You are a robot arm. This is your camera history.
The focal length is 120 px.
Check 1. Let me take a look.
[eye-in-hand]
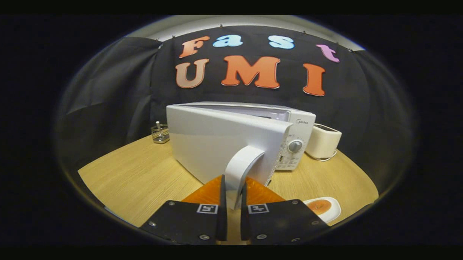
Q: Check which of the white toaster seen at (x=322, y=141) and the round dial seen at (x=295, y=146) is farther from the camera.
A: Looks like the white toaster.
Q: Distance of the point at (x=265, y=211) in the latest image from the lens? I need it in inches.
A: It's roughly 2.5 inches from the lens.
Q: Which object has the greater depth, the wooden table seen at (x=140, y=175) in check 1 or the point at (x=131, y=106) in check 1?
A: Farther: the point at (x=131, y=106) in check 1
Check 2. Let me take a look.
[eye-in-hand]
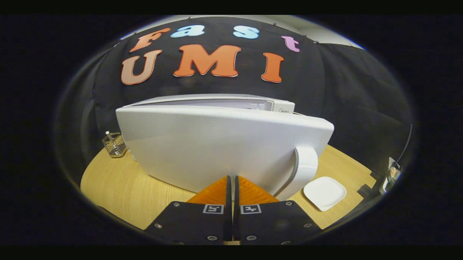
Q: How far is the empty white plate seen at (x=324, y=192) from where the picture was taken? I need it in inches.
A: 9.0 inches.
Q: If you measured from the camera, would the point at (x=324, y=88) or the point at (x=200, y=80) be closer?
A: That would be the point at (x=200, y=80).
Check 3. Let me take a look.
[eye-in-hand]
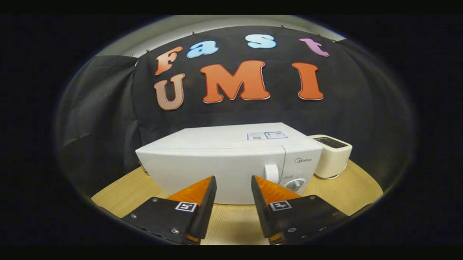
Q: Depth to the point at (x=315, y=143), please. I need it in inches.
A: That's 7.7 inches.
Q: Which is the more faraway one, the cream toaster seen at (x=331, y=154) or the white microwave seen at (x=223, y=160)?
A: The cream toaster is farther.
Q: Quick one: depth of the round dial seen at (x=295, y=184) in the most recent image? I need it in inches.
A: Around 7.9 inches.
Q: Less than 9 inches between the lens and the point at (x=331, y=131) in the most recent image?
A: no
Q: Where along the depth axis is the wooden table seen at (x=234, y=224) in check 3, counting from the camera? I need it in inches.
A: 8.5 inches.
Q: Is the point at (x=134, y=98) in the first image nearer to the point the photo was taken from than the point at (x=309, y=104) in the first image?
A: no
